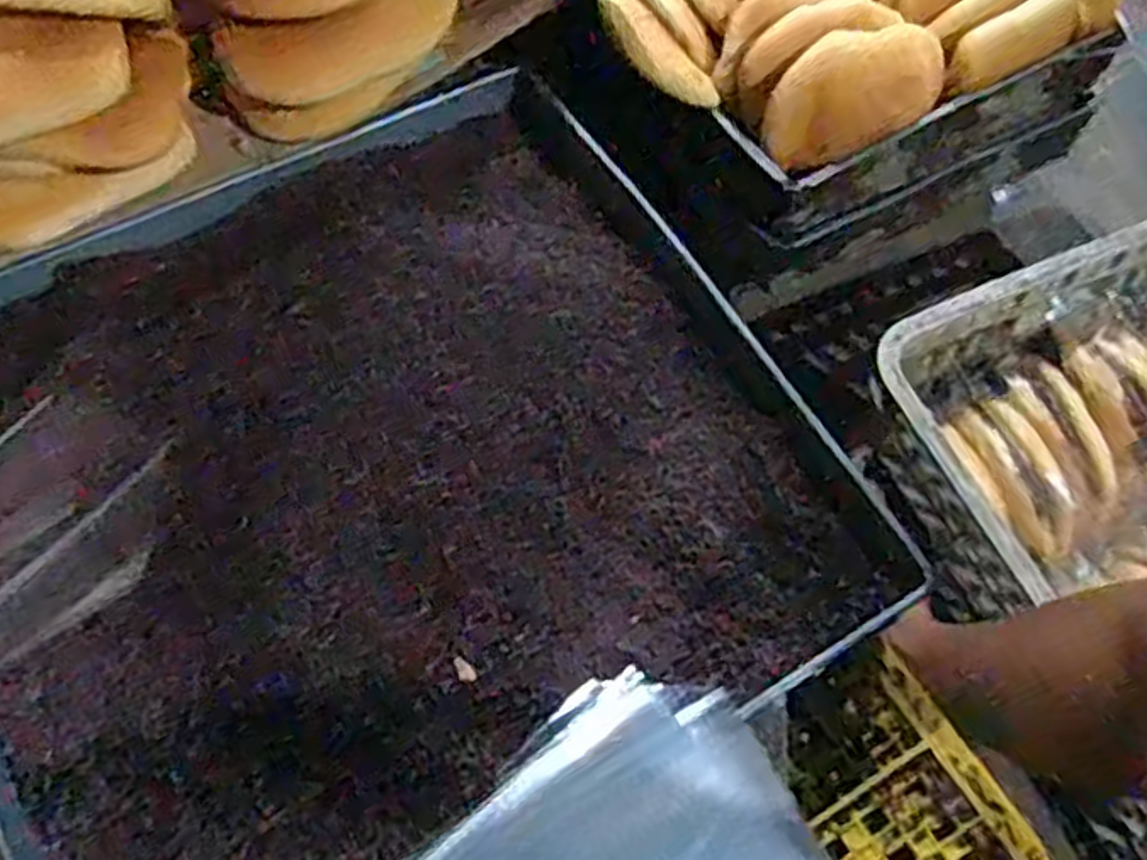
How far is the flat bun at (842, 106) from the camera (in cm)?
80.4
